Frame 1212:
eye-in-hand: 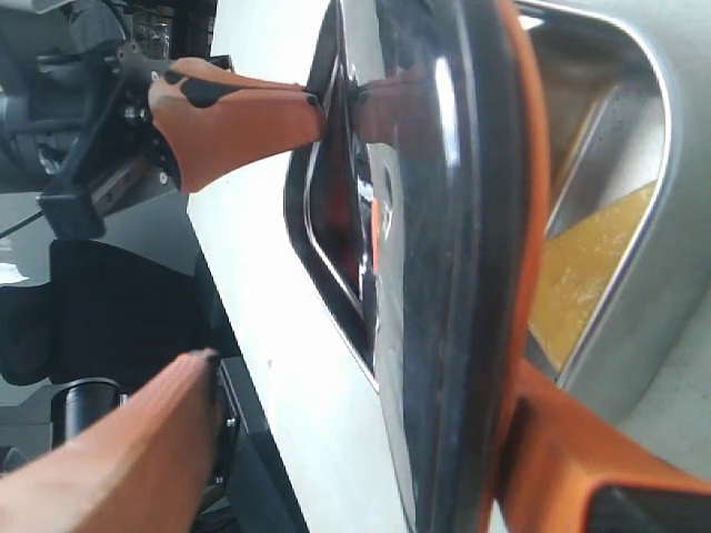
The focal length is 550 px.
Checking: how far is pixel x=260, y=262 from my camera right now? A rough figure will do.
The camera is 56 cm from pixel x=260, y=262.
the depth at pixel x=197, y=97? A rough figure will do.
Approximately 25 cm.
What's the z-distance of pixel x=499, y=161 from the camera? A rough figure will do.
Depth: 7 cm.
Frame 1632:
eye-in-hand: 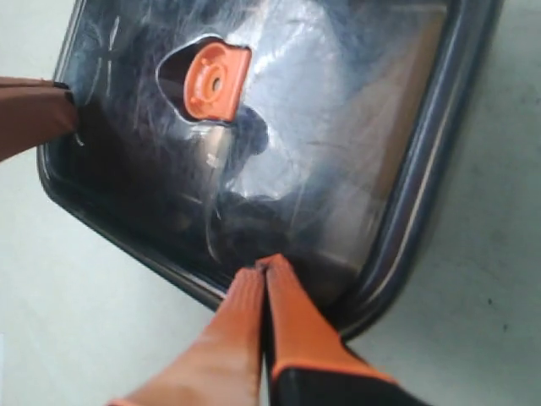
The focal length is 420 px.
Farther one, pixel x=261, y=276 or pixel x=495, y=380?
Pixel x=495, y=380 lies farther out.
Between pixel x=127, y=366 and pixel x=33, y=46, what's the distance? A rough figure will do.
31 cm
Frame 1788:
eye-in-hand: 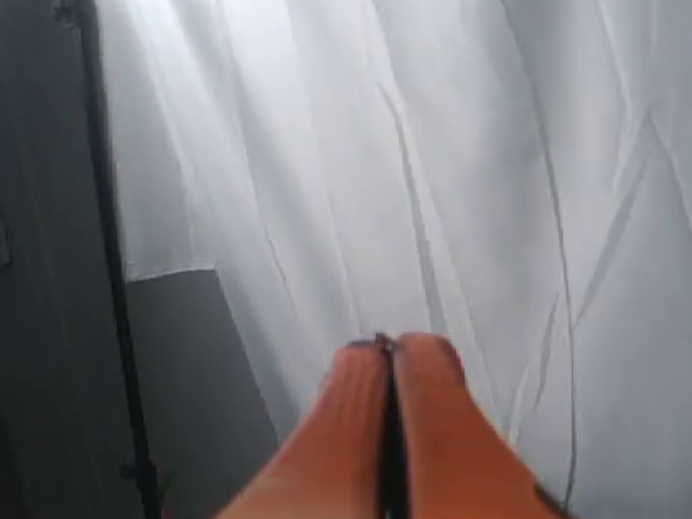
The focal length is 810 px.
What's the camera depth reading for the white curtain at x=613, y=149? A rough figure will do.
The camera is 78 cm from the white curtain at x=613, y=149.
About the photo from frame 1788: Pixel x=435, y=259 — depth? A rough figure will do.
Roughly 94 cm from the viewpoint.
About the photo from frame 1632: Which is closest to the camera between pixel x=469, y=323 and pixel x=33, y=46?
Pixel x=469, y=323 is in front.
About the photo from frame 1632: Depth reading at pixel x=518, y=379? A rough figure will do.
I'd estimate 14 cm.
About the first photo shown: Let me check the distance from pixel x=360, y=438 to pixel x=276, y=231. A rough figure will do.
The distance is about 23 cm.
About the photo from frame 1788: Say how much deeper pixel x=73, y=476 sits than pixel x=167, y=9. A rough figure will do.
By about 73 cm.
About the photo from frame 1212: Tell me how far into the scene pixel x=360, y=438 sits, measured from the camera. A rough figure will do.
Pixel x=360, y=438 sits about 35 cm away.
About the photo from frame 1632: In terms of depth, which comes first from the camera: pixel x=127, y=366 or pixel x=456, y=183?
Pixel x=456, y=183 is closer to the camera.
